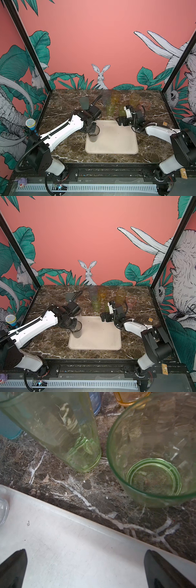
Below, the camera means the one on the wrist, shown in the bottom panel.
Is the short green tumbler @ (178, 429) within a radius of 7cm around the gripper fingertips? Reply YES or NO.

NO

